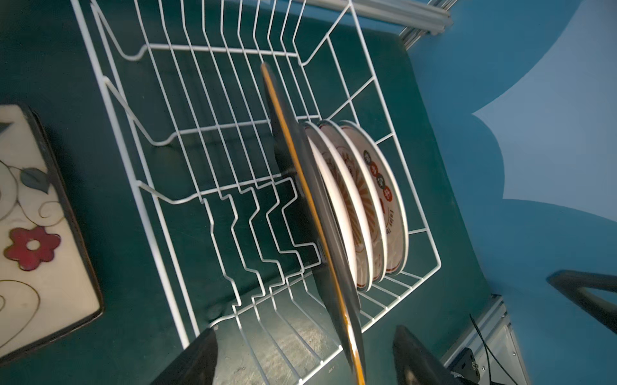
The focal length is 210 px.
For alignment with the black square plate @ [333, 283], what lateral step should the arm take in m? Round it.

Best guess: 0.02 m to the right.

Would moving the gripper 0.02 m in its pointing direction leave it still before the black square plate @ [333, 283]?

Yep

